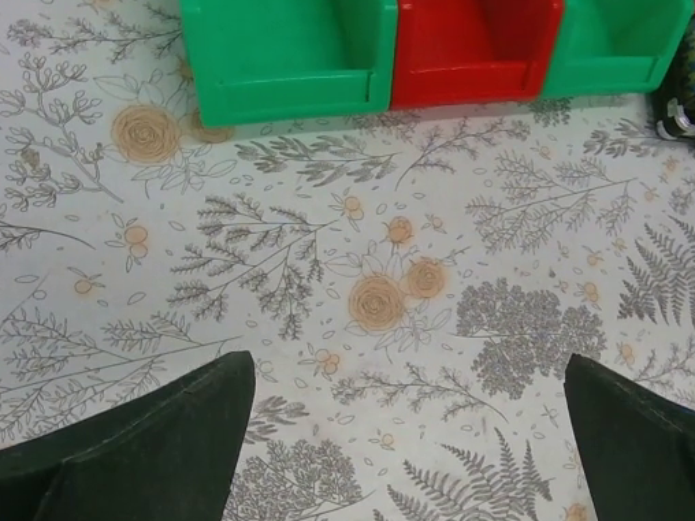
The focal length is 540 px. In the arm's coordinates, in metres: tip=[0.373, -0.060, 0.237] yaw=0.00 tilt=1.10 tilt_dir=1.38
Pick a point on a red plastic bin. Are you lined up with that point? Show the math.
Red plastic bin: pixel (478, 30)
Going straight down, the gripper lands at: (298, 387)
Error right in the image ≈ 0.125 m
Error up in the image ≈ 0.281 m
Image right, in the arm's axes = (cos(yaw), sin(yaw)) = (cos(0.00), sin(0.00)) = (1.000, 0.000)
Image up, in the arm's axes = (-sin(yaw), cos(yaw)) = (0.000, 1.000)
Move = error right × image right + error up × image up = 0.125 × (1.000, 0.000) + 0.281 × (0.000, 1.000) = (0.125, 0.281) m
New position = tip + move = (0.373, -0.060) + (0.125, 0.281) = (0.498, 0.221) m
Length of the move = √(0.125² + 0.281²) = 0.308 m
Lined up (within 0.02 m)? 0.308 ≥ 0.02, so no
